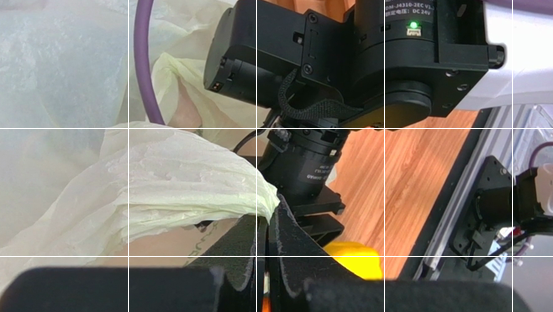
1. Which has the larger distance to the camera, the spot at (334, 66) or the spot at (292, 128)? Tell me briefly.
I think the spot at (292, 128).
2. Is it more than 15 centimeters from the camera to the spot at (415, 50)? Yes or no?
Yes
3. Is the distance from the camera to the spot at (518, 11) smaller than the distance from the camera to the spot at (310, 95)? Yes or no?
Yes
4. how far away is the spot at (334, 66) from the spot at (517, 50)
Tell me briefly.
About 9.7 centimeters apart.
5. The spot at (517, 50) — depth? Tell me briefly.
18.7 centimeters, roughly.
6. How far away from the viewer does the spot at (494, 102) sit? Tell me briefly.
I'd estimate 21.5 centimeters.
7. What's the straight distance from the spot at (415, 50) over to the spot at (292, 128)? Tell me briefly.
Just about 10.6 centimeters.
